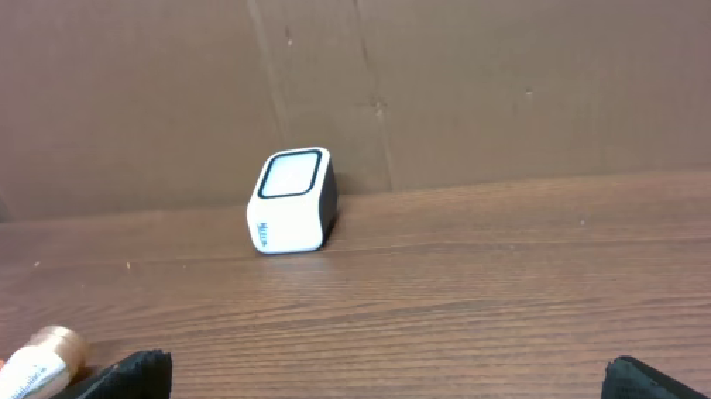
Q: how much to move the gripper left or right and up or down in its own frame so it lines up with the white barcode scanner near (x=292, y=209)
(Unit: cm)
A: left: 10.9, down: 14.3
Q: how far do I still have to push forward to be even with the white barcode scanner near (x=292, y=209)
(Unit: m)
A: 0.398
